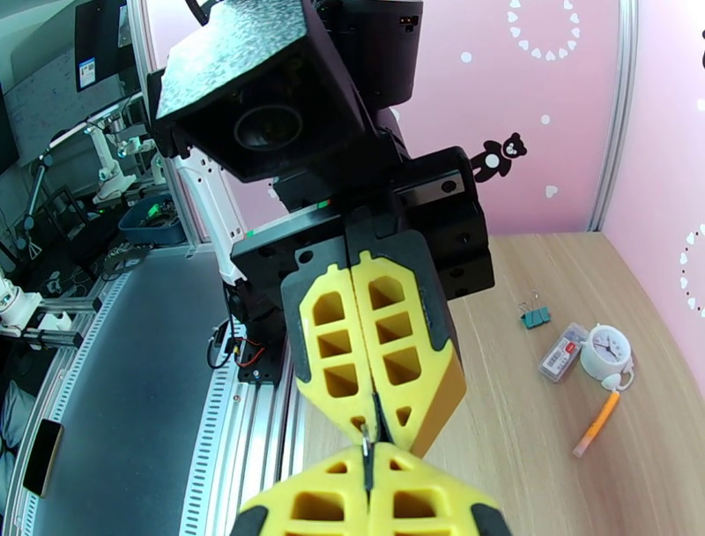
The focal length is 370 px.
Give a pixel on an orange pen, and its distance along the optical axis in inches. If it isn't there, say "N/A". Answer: (598,423), 16.7in
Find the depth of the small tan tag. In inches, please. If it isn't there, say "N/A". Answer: N/A
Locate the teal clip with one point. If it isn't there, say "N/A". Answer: (534,316)
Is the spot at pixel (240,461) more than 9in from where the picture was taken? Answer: yes
